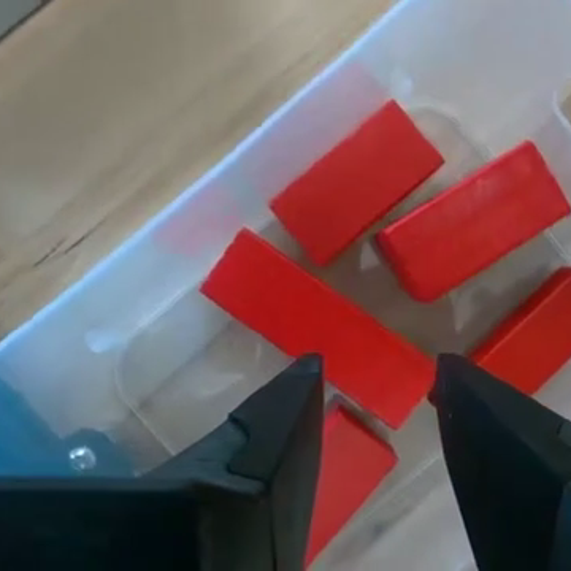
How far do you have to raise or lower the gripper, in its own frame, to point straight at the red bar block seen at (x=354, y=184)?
up by 2.9 cm

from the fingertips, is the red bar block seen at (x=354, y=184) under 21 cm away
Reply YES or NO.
YES

